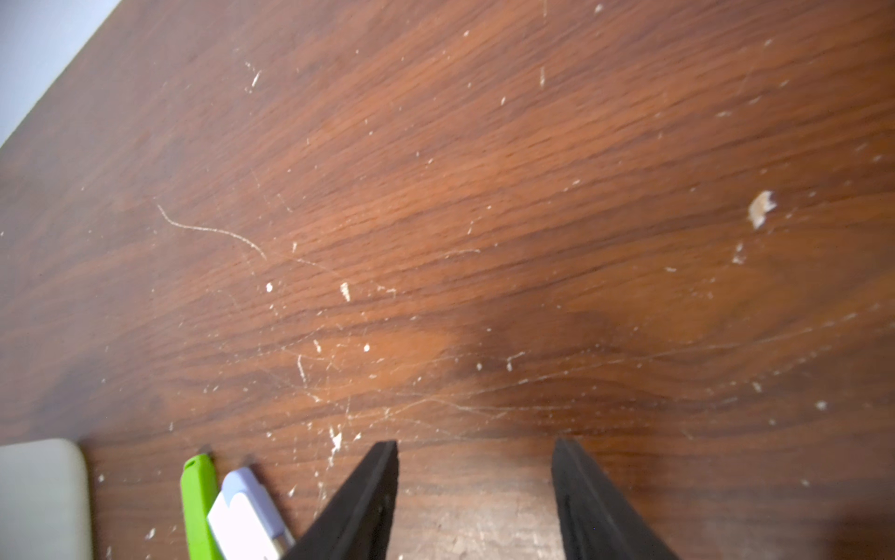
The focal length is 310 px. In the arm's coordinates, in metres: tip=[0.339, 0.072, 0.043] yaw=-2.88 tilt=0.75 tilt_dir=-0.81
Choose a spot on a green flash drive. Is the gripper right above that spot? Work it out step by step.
Green flash drive: at (200, 477)
Going straight down, the gripper lands at: (502, 439)
Offset right in the image ≈ -0.178 m
Offset up in the image ≈ -0.038 m
Image right, in the arm's axes = (cos(yaw), sin(yaw)) = (cos(-2.88), sin(-2.88)) = (-0.966, -0.259)
Image up, in the arm's axes = (-sin(yaw), cos(yaw)) = (0.259, -0.966)
Move = offset right × image right + offset up × image up = -0.178 × (-0.966, -0.259) + (-0.038) × (0.259, -0.966) = (0.162, 0.083) m
New position = tip + move = (0.339, 0.072) + (0.162, 0.083) = (0.501, 0.155) m
Distance to move = √(0.162² + 0.083²) = 0.182 m
Lined up (within 0.02 m)? 0.182 ≥ 0.02, so no
